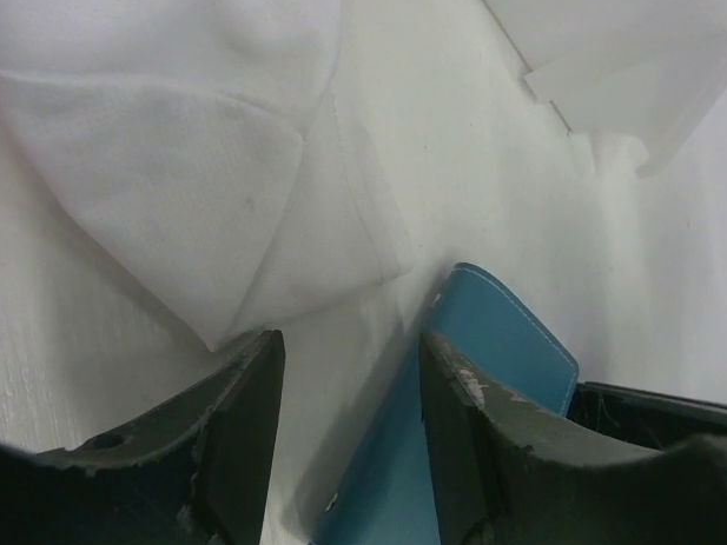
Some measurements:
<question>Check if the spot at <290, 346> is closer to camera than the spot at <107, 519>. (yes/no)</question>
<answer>no</answer>
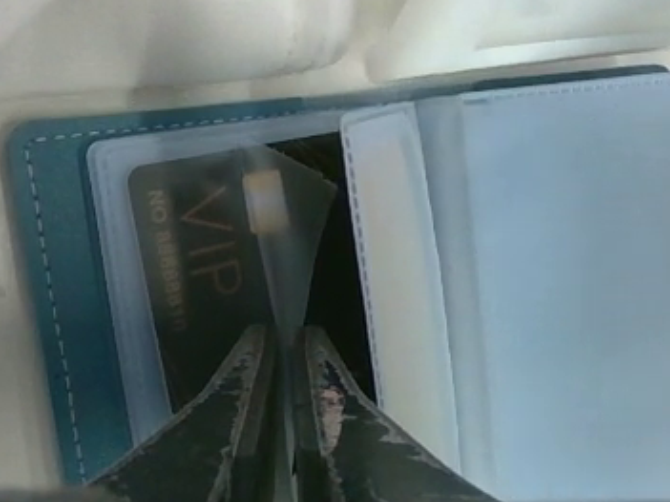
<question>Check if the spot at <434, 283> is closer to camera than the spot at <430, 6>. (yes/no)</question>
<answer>no</answer>
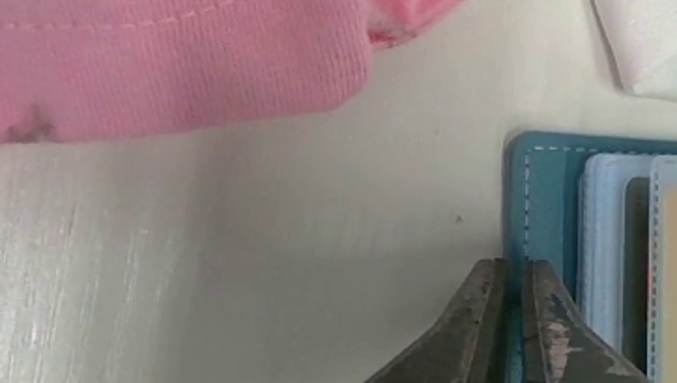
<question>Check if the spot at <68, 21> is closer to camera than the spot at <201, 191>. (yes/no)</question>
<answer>yes</answer>
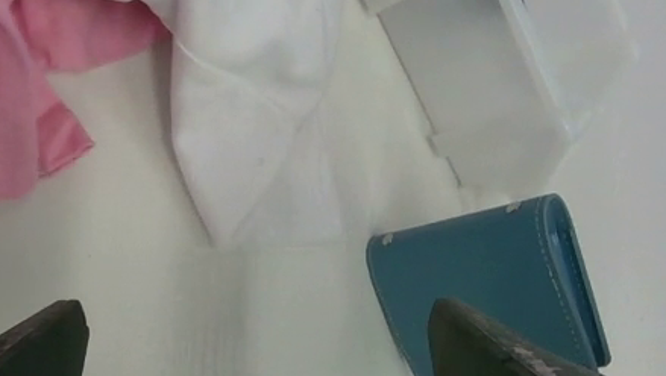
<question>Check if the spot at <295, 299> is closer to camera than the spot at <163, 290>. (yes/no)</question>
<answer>no</answer>
